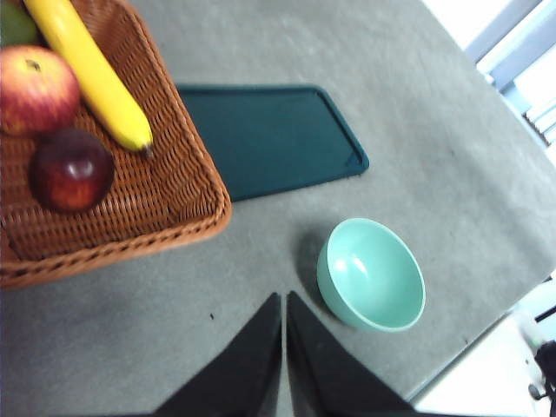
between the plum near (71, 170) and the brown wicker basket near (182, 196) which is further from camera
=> That's the brown wicker basket.
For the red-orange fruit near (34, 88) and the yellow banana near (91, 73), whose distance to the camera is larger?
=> That would be the yellow banana.
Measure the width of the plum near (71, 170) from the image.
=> Something like 6.3 centimetres.
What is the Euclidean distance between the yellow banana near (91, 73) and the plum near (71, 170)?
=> Roughly 12.1 centimetres in a straight line.
